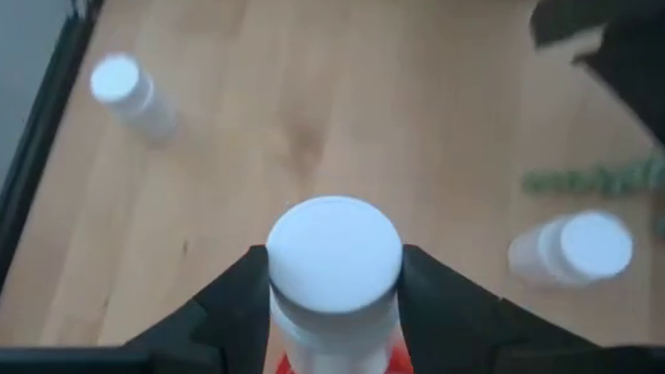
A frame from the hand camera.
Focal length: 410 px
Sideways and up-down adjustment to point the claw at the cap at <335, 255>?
right: 1 mm; up: 9 mm
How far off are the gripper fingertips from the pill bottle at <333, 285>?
11 mm
